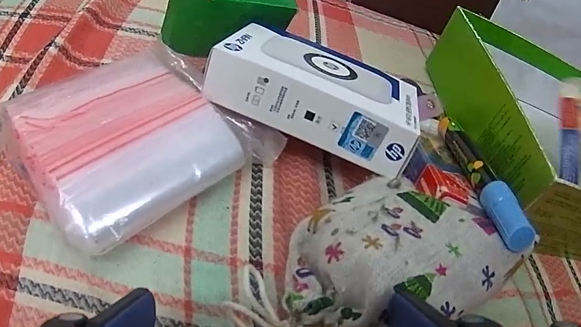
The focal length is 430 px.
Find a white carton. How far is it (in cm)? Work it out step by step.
Location: (286, 82)
Edges: (211, 49), (416, 138)
Apparent size = √((416 − 211)² + (138 − 49)²) = 223 px
True size ≈ 11.5 cm
Depth = focal length × true size / apparent size = 430 × 11.5 / 223 = 22.2 cm
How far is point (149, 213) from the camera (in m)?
0.184
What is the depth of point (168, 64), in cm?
23.0
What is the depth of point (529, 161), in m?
0.229
